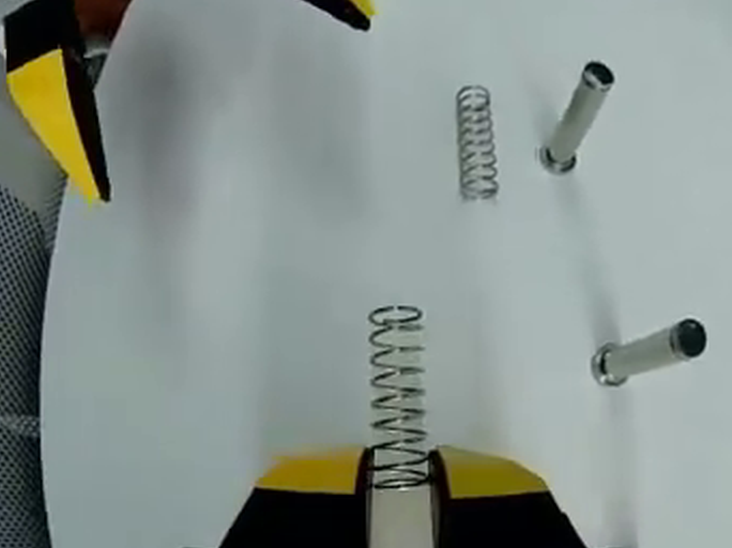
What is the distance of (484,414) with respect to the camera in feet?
0.516

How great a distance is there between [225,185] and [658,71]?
0.263 m

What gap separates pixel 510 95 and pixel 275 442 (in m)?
0.197

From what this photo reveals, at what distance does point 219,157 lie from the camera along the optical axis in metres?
0.209

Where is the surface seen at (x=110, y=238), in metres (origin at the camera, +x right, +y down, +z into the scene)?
(-0.125, -0.017, 0.197)

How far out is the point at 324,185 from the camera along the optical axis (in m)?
0.199

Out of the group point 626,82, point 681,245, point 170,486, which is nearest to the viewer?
point 170,486

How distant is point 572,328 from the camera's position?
0.167 metres

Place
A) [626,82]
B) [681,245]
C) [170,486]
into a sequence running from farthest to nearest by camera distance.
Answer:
[626,82] > [681,245] > [170,486]

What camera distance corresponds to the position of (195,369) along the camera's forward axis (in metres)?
0.170

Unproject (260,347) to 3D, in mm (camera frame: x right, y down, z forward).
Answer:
(-41, 29, 172)

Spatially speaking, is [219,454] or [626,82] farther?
[626,82]

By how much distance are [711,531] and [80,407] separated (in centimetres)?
27.9

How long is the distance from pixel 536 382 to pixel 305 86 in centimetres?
18.0

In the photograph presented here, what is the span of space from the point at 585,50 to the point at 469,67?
80 mm

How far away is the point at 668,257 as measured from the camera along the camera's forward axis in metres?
0.176

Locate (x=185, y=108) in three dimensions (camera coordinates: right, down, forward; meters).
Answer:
(-0.100, -0.091, 0.224)

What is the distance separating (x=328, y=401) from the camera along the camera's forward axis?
163mm

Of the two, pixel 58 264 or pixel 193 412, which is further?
pixel 58 264

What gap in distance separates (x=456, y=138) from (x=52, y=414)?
23.0 cm

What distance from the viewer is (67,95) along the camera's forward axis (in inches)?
3.96

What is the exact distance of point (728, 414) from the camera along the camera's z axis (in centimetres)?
14.6

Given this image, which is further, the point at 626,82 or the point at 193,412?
the point at 626,82
